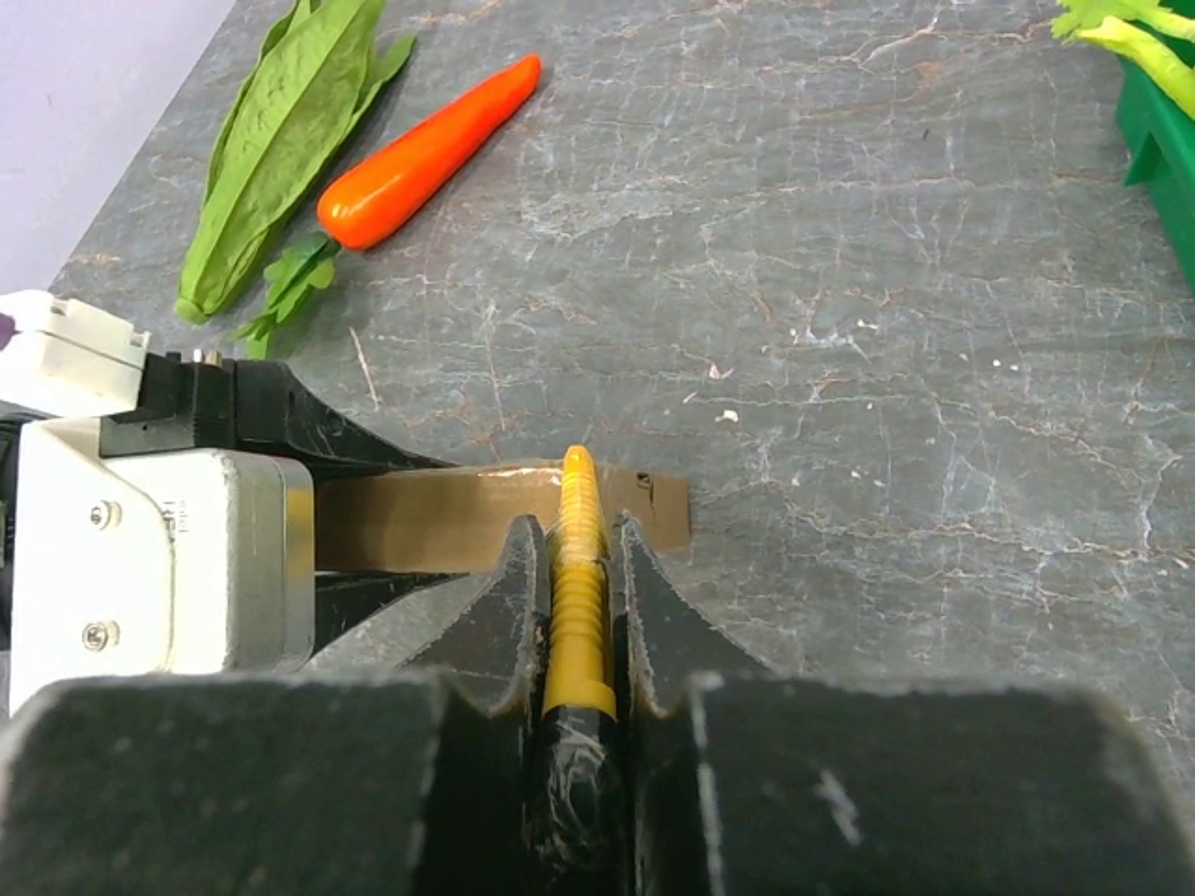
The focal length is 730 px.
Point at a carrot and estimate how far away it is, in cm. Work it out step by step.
Location: (376, 196)
Endpoints: (327, 231), (529, 96)
Size in the image = sqrt((529 - 327)**2 + (231 - 96)**2) = 243 px
True size ~ 15.7 cm
Distance = focal length * true size / size in the image = 730 * 15.7 / 243 = 47.2 cm
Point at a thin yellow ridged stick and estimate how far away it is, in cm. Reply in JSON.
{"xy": [579, 635], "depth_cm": 10.5}
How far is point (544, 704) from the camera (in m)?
0.089
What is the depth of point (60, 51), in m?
0.632
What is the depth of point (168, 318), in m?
0.538
